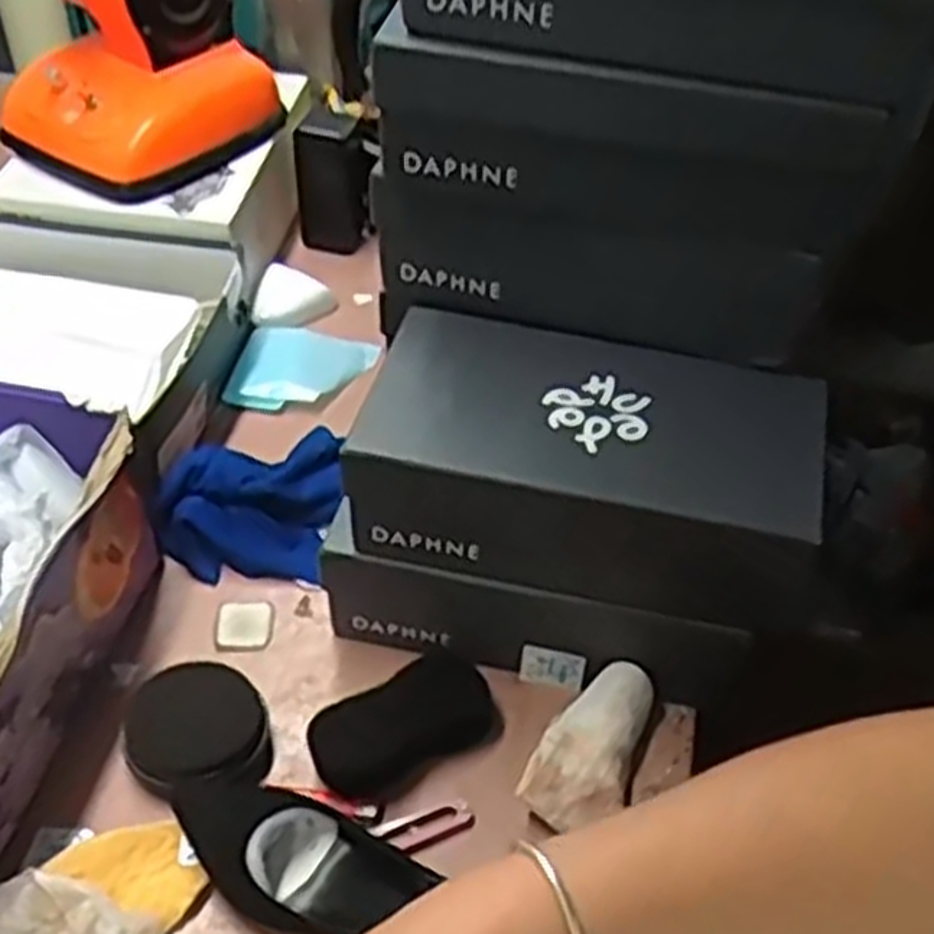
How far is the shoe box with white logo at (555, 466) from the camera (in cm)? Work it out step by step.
Edge pixels: (353, 423), (821, 512)
Real size: about 32.3 cm
Size in the image = sqrt((821 - 353)^2 + (512 - 423)^2) = 476 px
Focal length: about 1110 px
Distance = focal length * real size / size in the image = 1110 * 32.3 / 476 = 75.3 cm
